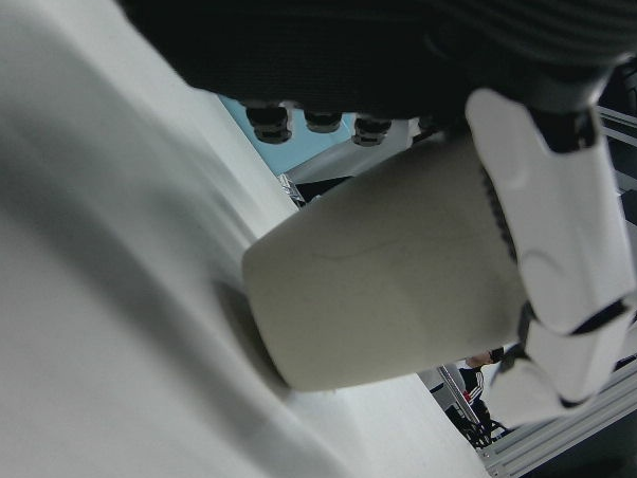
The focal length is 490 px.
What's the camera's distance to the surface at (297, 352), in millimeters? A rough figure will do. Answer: 140
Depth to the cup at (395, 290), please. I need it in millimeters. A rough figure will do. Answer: 121
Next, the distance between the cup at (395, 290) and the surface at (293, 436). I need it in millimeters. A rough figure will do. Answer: 60
